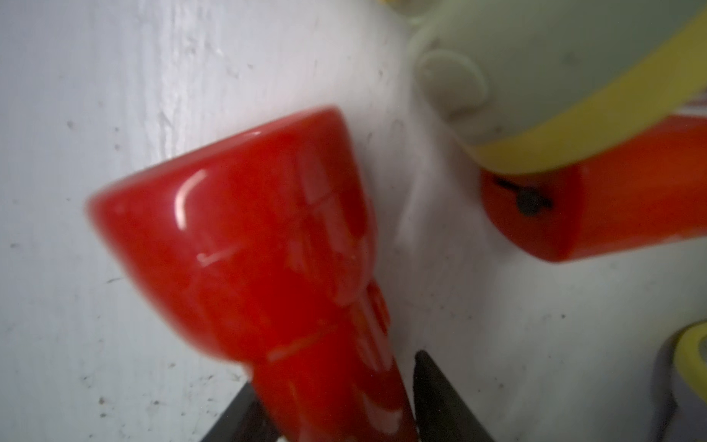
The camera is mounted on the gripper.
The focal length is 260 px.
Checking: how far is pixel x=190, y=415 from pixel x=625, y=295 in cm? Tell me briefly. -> Somewhere around 18.4 centimeters.
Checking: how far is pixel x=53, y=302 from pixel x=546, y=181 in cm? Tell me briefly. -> Somewhere around 13.8 centimeters.
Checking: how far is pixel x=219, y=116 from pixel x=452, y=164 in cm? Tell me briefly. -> Somewhere around 6.9 centimeters.
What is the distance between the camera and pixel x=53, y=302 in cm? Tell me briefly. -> Around 7.7 centimeters.
